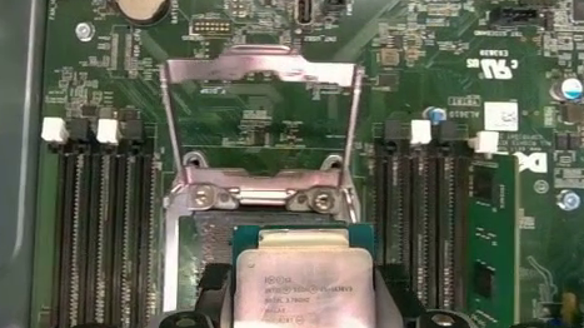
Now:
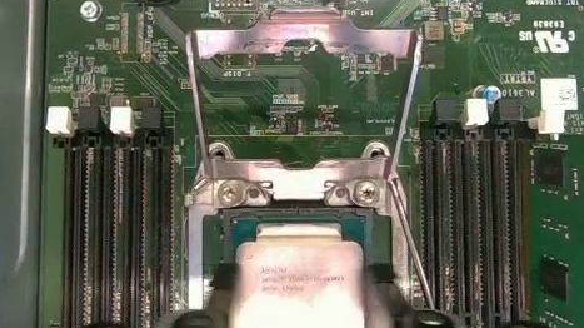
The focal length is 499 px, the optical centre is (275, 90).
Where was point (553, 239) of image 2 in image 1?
[484, 246]
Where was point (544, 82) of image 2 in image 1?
[487, 105]
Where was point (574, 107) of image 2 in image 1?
[515, 128]
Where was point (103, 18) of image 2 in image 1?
[95, 38]
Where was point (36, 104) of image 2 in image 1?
[35, 113]
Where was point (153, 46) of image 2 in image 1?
[139, 65]
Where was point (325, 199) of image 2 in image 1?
[287, 205]
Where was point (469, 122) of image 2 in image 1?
[413, 140]
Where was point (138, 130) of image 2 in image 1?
[122, 139]
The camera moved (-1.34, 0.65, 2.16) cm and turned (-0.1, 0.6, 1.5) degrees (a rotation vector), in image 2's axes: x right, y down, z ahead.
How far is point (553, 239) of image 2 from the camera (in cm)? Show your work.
In image 1: (484, 246)
Lens distortion: small
Corrected for the turn = (484, 246) rotated by (0.1, -0.6, -1.5) degrees = (482, 239)
Disparity in x = 482 - 553 = -71 px
Pixels from centre = 482 - 275 = 207 px
Depth = (focal length × move right - pixels from centre × move ahead) / disparity = (499 × (-1.34) - 207 × 2.16) / (-71) = (-668.66 - 447.12) / (-71) = -1115.78 / (-71) = 15.7 cm
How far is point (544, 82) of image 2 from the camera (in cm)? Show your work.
In image 1: (487, 105)
Lens distortion: small
Corrected for the turn = (487, 105) rotated by (0.1, -0.6, -1.5) degrees = (481, 99)
Disparity in x = 481 - 544 = -63 px
Pixels from centre = 481 - 275 = 206 px
Depth = (focal length × move right - pixels from centre × move ahead) / disparity = (499 × (-1.34) - 206 × 2.16) / (-63) = (-668.66 - 444.96) / (-63) = -1113.62 / (-63) = 17.7 cm
